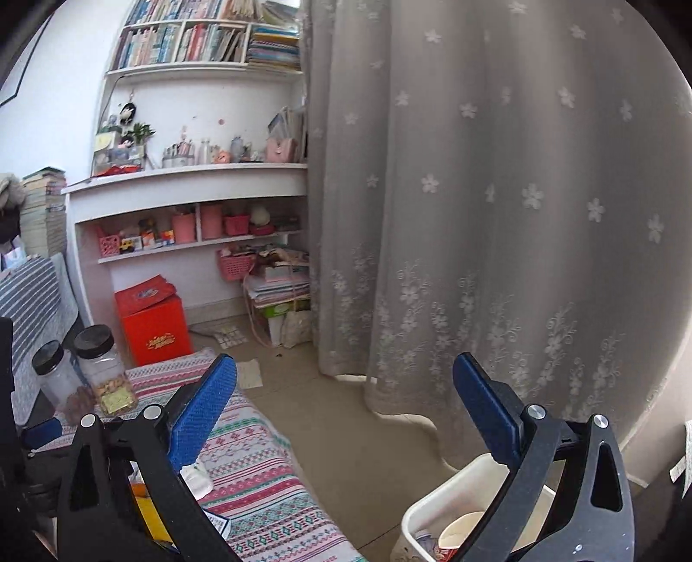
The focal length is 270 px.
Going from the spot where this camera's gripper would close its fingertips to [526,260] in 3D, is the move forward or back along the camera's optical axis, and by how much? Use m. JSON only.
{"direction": "forward", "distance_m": 0.220}

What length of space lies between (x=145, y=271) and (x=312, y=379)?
91.8 centimetres

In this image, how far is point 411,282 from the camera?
57.7 centimetres

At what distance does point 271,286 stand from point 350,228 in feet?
1.39

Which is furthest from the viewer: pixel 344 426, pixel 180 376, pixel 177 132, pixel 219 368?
pixel 177 132

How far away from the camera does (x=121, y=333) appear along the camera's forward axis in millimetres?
852

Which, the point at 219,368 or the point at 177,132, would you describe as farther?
the point at 177,132

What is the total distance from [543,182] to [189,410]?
458mm

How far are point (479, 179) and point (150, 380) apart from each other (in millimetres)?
826

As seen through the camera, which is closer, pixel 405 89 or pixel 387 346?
pixel 405 89

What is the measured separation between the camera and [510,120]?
320 millimetres

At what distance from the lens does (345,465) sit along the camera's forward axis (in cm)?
58.4

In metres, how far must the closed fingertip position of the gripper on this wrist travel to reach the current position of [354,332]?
0.72

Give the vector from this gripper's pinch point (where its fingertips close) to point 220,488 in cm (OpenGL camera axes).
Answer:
(-18.4, -26.5, -14.0)

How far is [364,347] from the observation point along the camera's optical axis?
86.2 cm

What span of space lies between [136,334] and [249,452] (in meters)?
0.70

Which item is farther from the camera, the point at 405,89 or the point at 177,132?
the point at 177,132

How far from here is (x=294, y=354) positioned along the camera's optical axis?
1.06 meters

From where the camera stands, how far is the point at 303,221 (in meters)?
1.21

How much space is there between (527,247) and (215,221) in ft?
3.65

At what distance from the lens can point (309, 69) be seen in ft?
2.72

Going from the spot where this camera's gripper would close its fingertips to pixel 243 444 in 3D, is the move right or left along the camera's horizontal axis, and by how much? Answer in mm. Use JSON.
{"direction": "left", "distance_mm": 171}

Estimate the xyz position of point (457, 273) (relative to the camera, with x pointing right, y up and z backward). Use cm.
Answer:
(24.2, 1.9, -54.6)

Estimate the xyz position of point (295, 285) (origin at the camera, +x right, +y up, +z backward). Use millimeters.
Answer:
(-202, -13, -1045)

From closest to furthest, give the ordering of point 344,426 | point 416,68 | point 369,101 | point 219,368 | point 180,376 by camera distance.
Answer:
point 219,368 → point 416,68 → point 180,376 → point 369,101 → point 344,426

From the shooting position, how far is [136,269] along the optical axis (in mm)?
966

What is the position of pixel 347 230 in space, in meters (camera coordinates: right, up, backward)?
(0.004, 0.148, -0.759)
